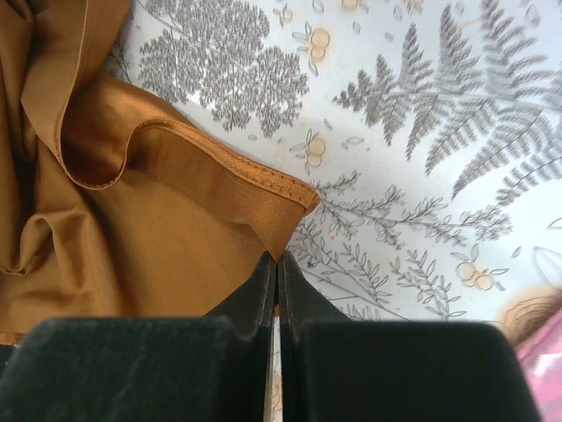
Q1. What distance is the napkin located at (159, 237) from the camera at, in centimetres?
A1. 23.3 centimeters

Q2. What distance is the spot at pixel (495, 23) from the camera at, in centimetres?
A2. 16.5 centimeters

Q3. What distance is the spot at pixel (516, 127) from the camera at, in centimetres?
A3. 16.7 centimeters

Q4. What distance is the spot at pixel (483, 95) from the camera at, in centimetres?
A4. 17.0 centimeters

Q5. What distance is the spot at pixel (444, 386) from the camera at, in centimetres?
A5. 3.0 centimeters

